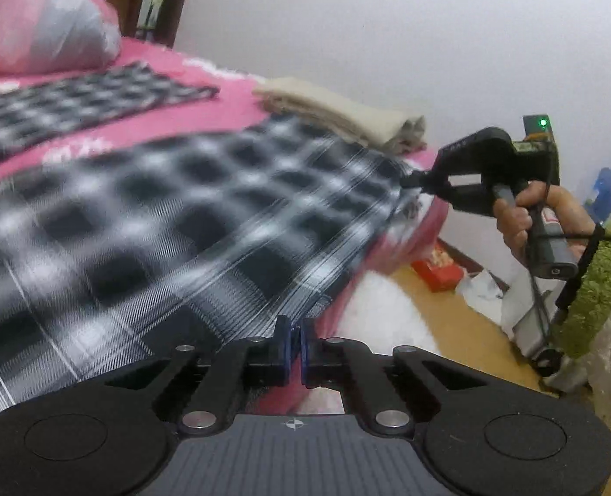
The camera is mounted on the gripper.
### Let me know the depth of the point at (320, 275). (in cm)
19.9 cm

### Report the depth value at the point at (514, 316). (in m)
1.047 m

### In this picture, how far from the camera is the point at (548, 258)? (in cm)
21.5 cm

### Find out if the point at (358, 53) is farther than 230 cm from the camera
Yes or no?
no

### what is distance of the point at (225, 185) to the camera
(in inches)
9.4 in

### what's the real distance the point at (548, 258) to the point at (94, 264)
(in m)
0.316 m

